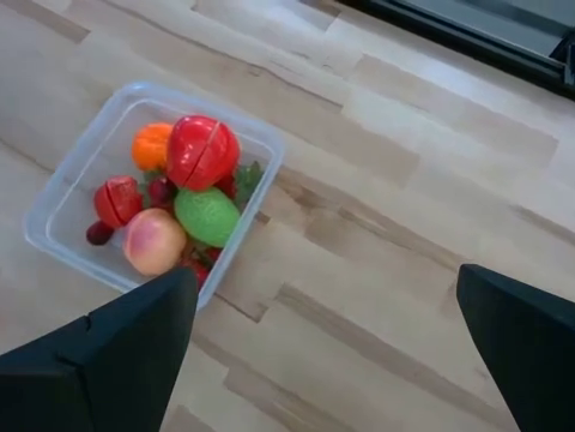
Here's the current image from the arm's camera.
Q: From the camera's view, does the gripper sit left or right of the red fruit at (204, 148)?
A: Right.
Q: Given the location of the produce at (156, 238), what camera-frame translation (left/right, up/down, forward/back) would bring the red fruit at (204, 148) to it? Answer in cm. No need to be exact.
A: 4 cm left / 7 cm down / 2 cm forward.
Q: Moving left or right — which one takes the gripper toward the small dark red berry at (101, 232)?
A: Left.
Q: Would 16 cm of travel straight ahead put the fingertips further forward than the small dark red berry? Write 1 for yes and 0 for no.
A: 0
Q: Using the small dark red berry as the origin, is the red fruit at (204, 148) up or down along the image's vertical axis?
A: Up.
